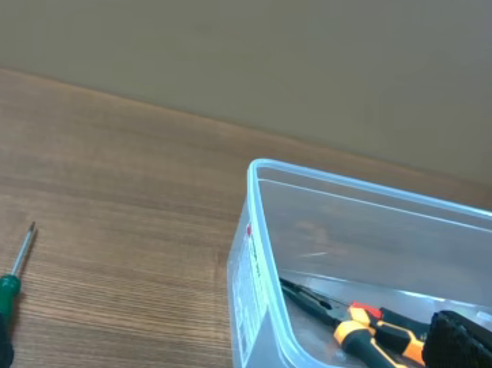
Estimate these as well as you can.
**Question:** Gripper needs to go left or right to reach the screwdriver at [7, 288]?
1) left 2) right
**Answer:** 1

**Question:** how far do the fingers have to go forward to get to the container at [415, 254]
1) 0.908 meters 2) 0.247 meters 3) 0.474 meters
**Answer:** 2

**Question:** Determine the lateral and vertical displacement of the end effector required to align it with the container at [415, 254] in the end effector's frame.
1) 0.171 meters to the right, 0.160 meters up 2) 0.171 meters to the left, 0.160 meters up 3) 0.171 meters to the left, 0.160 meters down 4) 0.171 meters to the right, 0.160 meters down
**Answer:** 4

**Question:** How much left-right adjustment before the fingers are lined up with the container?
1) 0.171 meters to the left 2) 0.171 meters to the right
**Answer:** 2

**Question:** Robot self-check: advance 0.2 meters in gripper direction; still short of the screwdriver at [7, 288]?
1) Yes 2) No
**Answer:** 2

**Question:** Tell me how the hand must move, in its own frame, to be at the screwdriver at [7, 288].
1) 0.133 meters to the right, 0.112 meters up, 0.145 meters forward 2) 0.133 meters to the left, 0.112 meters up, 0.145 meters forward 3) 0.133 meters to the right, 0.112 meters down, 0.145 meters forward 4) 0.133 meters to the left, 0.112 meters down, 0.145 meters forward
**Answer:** 4

